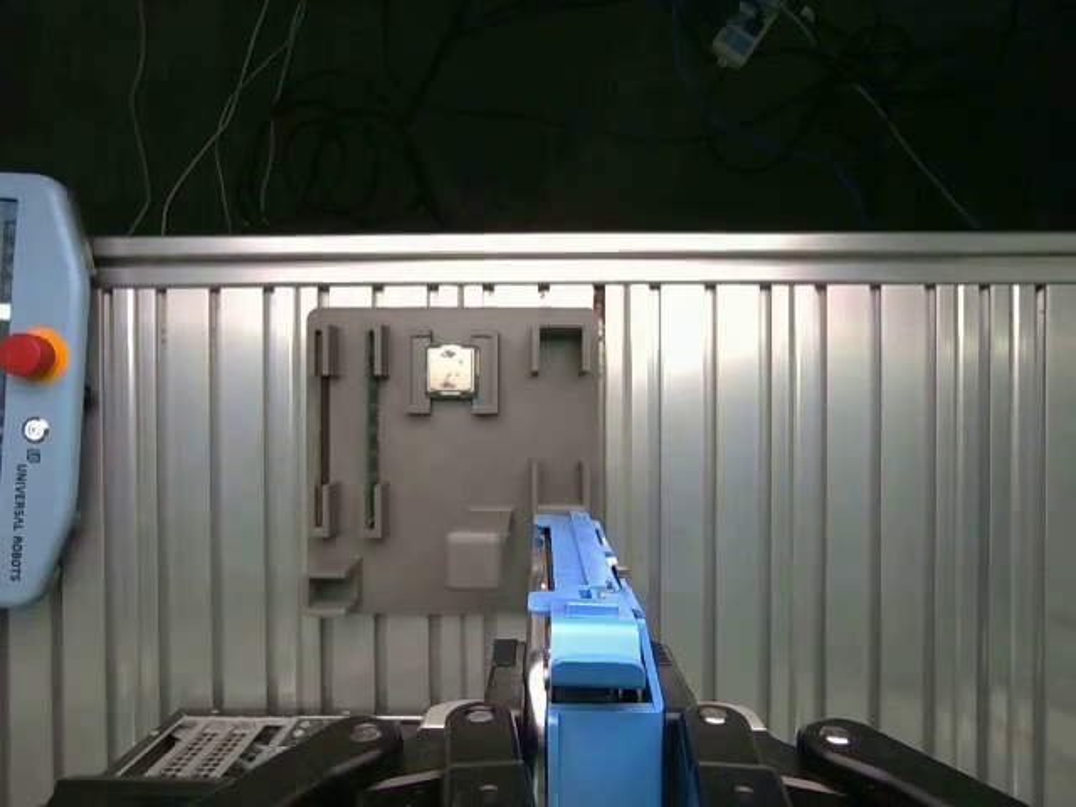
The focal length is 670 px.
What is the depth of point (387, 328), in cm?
46.4
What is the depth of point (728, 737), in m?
0.101
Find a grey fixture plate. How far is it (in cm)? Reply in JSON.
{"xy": [454, 463], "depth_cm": 47.2}
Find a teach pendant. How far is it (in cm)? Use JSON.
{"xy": [26, 437], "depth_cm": 44.5}
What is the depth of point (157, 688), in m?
0.483
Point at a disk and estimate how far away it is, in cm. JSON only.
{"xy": [579, 580], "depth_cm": 16.5}
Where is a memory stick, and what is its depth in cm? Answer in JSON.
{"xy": [375, 444], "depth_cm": 46.6}
